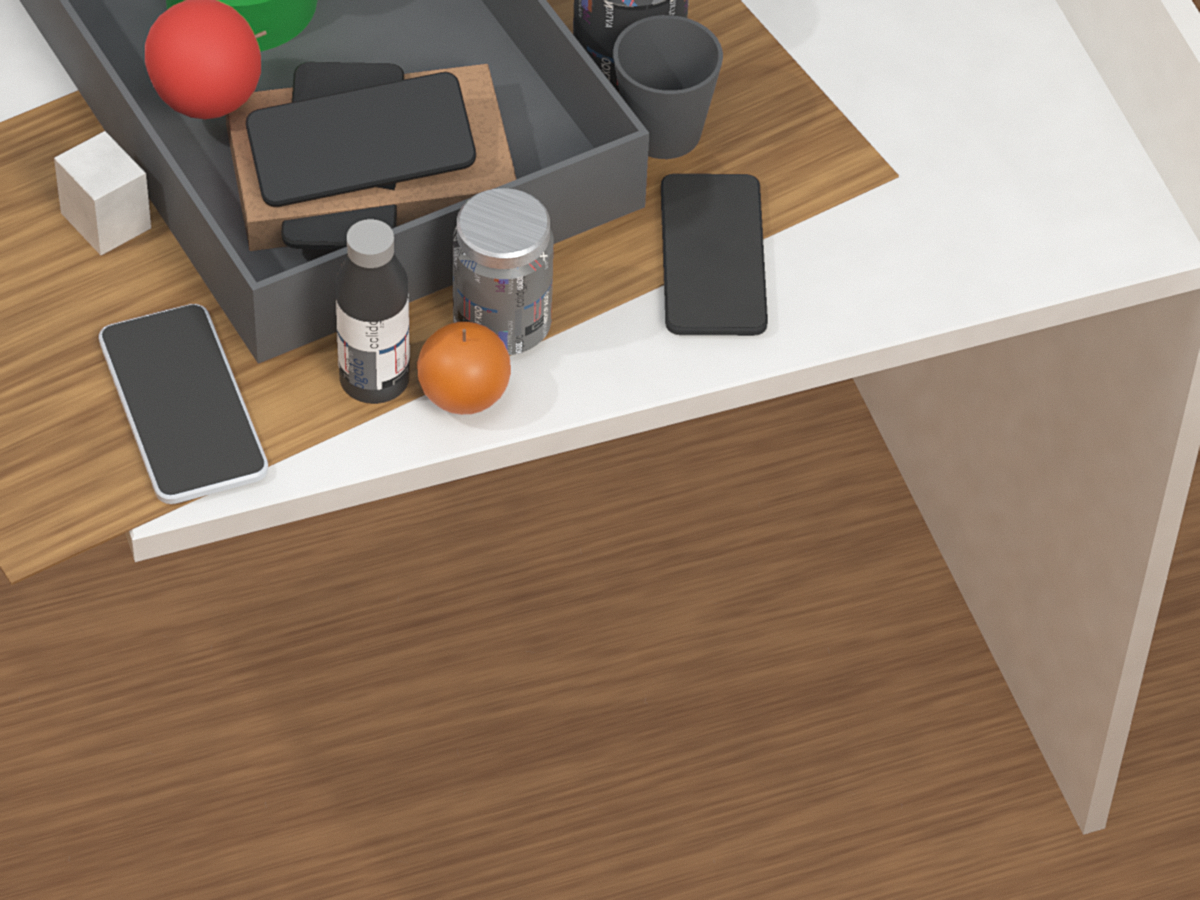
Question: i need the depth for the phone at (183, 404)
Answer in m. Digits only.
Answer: 2.47

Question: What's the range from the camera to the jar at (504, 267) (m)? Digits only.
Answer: 2.44

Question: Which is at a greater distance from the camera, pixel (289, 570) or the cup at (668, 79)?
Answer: pixel (289, 570)

